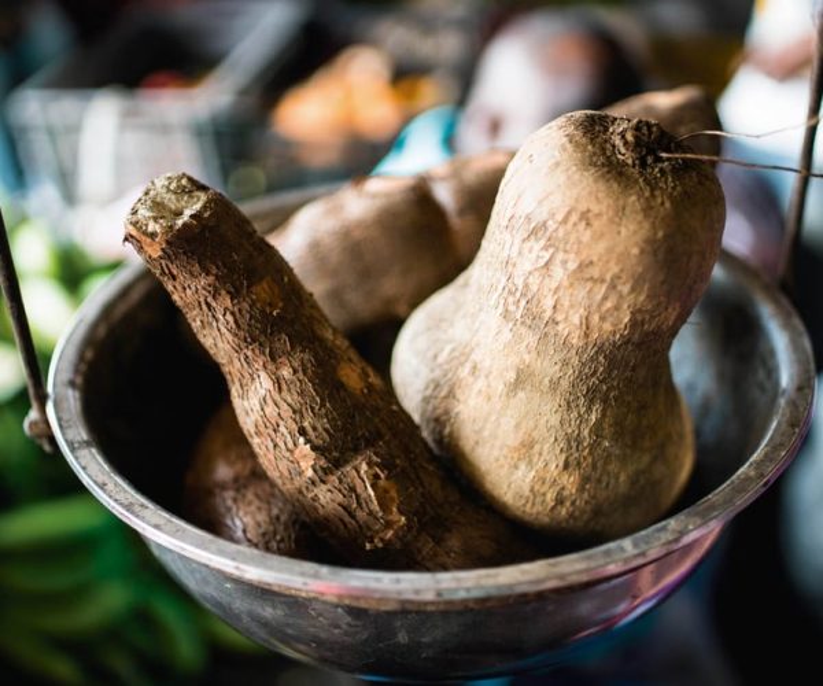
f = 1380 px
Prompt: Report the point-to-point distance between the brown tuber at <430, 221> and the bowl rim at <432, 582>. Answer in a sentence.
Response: The segment joining the brown tuber at <430, 221> and the bowl rim at <432, 582> has a length of 254 mm.

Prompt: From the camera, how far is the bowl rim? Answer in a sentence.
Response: Measured from the camera, the bowl rim is 484 mm away.

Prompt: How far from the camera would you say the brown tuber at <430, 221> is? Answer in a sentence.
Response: Looking through the camera, the brown tuber at <430, 221> is about 693 mm away.

